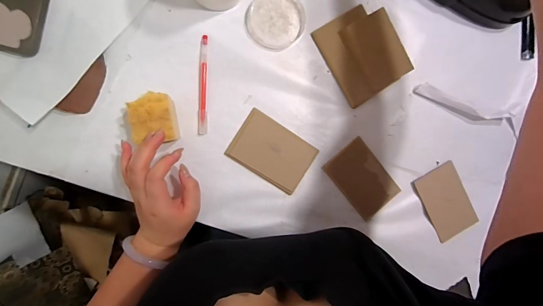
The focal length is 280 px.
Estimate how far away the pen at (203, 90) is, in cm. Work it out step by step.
Edges: (203, 35), (202, 135)
True size across the line of sight ≈ 15.1 cm
Size in pixels = sqrt((203 - 202)^2 + (135 - 35)^2) = 100 px
Depth = focal length * true size / size in pixels = 280 * 15.1 / 100 = 42.3 cm
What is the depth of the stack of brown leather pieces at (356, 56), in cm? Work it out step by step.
Edges: (342, 13), (385, 88)
True size across the line of sight ≈ 13.4 cm
Size in pixels = sqrt((385 - 342)^2 + (88 - 13)^2) = 86 px
Depth = focal length * true size / size in pixels = 280 * 13.4 / 86 = 43.6 cm
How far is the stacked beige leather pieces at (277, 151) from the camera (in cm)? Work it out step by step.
Edges: (237, 131), (305, 174)
True size across the line of sight ≈ 12.6 cm
Size in pixels = sqrt((305 - 237)^2 + (174 - 131)^2) = 80 px
Depth = focal length * true size / size in pixels = 280 * 12.6 / 80 = 44.1 cm
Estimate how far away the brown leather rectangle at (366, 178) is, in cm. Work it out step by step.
Edges: (339, 151), (383, 206)
True size across the line of sight ≈ 11.6 cm
Size in pixels = sqrt((383 - 339)^2 + (206 - 151)^2) = 70 px
Depth = focal length * true size / size in pixels = 280 * 11.6 / 70 = 46.4 cm
